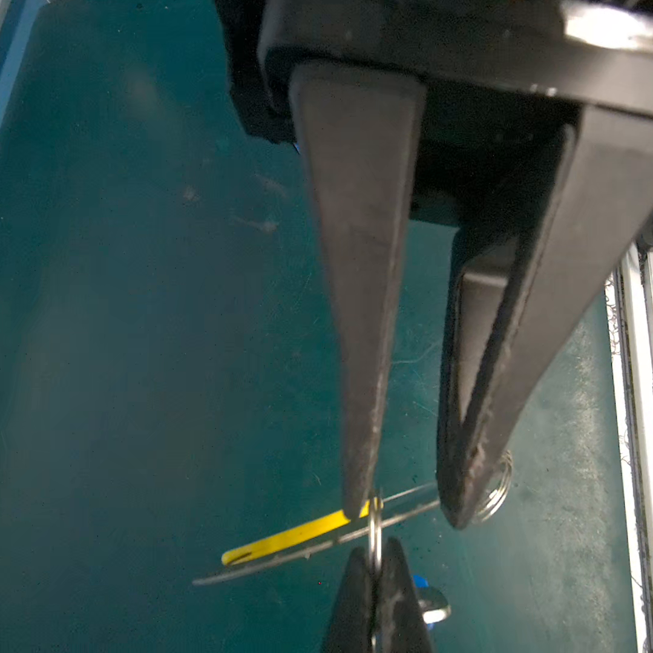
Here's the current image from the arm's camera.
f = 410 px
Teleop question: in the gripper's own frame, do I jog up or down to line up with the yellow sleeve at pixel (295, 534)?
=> down
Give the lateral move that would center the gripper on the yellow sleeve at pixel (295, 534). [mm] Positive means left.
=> +65
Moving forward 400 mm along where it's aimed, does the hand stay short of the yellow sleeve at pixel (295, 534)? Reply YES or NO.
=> NO.
